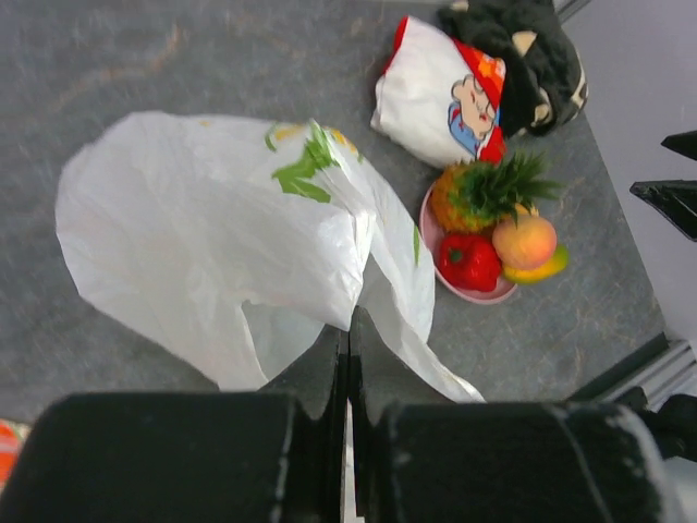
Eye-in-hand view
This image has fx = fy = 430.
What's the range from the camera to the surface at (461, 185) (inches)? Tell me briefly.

Approximately 21.1 inches.

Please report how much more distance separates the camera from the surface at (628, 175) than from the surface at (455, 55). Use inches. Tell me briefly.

Roughly 8.7 inches farther from the camera.

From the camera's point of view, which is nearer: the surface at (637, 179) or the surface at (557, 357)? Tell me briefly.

Looks like the surface at (557, 357).

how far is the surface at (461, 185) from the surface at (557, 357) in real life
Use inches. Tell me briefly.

Looks like 13.7 inches.

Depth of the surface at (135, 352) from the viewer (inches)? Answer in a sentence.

That's 16.7 inches.

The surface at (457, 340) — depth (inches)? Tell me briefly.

Somewhere near 23.8 inches.

